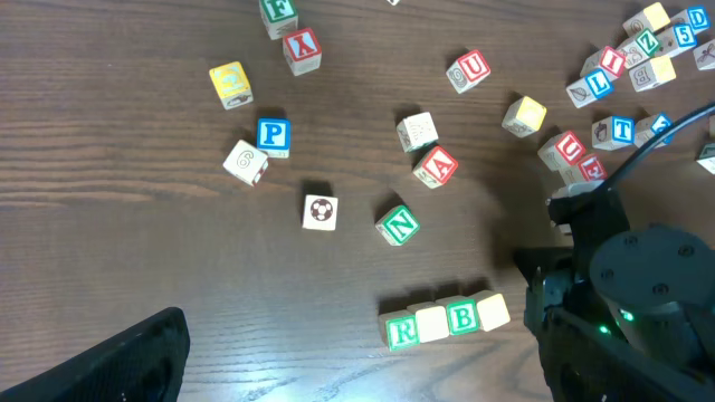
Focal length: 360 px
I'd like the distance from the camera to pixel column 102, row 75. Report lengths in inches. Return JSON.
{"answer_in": 13.7}
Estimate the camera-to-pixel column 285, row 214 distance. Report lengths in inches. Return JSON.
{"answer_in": 14.3}
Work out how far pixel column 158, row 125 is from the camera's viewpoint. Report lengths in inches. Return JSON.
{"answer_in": 13.8}
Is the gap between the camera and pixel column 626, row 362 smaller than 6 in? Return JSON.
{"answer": true}
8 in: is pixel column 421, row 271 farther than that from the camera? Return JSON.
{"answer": true}
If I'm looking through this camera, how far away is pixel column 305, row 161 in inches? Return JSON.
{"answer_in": 14.7}
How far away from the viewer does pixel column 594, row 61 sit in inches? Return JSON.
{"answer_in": 17.0}
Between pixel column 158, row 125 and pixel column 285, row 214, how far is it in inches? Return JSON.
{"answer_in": 5.9}
